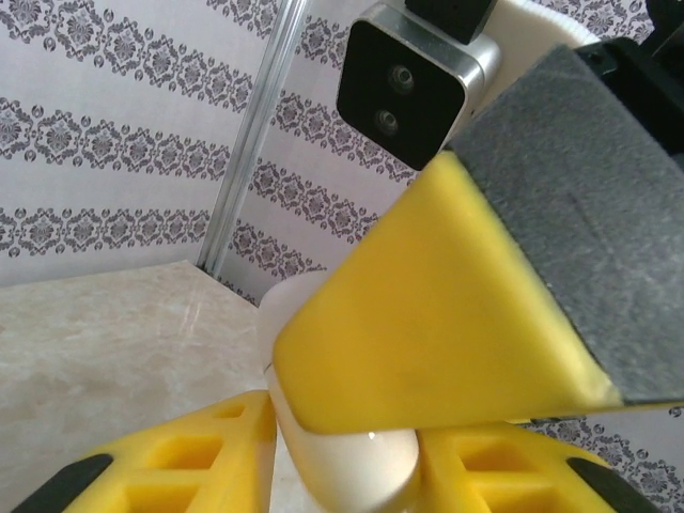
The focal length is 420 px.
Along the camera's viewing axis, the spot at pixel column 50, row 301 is 22 in out.
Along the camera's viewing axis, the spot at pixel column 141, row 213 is 28 in out.
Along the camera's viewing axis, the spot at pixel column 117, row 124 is 23 in out.
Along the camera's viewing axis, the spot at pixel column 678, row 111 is 3 in out.
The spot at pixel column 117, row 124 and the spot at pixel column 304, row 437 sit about 26 in from each other.
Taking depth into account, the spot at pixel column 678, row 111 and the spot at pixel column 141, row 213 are 29 in apart.
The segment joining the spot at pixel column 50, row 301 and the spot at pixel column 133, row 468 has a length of 24 in.
